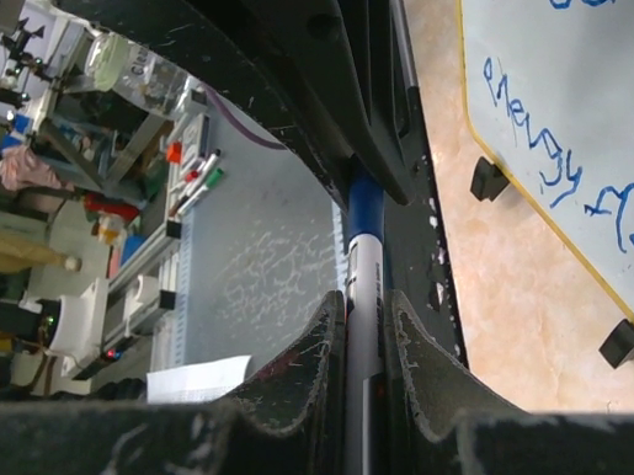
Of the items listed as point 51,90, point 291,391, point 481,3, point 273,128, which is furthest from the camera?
point 51,90

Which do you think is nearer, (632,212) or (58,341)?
(632,212)

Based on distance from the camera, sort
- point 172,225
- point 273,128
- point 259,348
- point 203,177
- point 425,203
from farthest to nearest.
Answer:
1. point 172,225
2. point 203,177
3. point 259,348
4. point 425,203
5. point 273,128

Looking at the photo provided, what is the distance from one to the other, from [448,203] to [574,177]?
0.532 feet

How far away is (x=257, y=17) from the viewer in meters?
0.132

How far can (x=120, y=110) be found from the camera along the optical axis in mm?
3830

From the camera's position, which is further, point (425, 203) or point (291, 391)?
point (425, 203)

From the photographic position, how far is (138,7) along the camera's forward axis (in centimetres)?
11.3

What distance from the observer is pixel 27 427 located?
0.115 ft

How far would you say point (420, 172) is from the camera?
457 millimetres

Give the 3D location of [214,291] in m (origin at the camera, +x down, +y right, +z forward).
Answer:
(0.071, -0.132, 0.731)

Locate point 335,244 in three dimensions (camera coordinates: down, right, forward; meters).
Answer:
(0.006, 0.020, 0.529)

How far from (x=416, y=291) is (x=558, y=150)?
0.619 feet

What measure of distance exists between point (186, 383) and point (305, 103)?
64.0 cm

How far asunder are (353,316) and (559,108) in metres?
0.193

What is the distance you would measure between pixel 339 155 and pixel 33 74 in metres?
3.510

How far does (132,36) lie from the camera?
0.123 meters

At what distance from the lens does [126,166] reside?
13.247 feet

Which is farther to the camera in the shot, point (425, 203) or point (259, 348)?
point (259, 348)

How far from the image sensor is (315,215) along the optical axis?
573 millimetres

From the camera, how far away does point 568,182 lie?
270 millimetres

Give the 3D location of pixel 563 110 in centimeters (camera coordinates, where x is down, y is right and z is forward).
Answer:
(-6.3, 12.1, 24.7)

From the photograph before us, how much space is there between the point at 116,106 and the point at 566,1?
3960 millimetres
